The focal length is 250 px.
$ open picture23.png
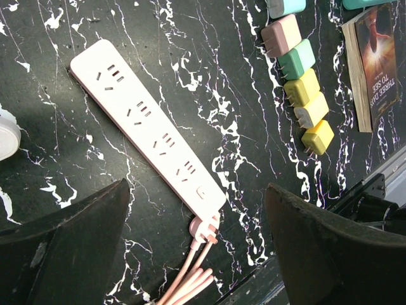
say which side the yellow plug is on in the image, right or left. Right
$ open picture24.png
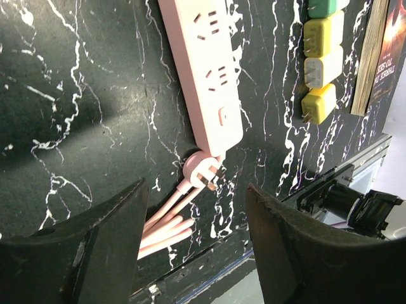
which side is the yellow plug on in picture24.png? Right
